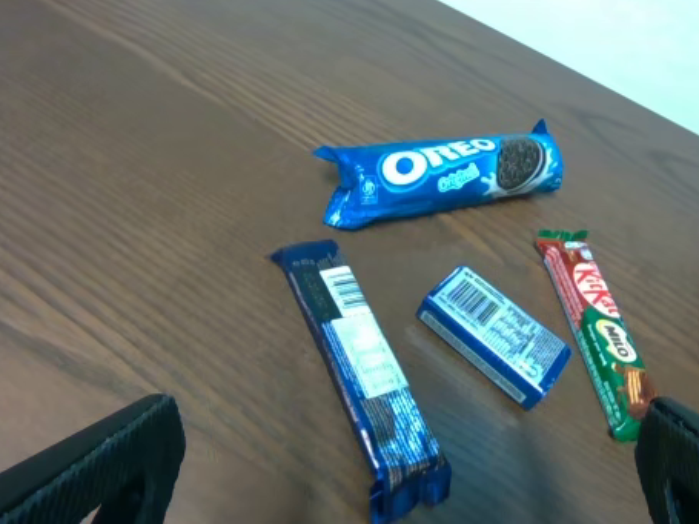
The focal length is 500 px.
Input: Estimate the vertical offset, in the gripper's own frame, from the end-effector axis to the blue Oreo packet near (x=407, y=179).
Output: down: 2.2 cm
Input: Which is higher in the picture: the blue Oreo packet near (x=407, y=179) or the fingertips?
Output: the blue Oreo packet near (x=407, y=179)
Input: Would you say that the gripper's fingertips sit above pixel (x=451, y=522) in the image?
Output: yep
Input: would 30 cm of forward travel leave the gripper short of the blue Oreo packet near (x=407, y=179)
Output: nope
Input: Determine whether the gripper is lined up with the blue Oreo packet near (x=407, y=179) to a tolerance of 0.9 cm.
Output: nope
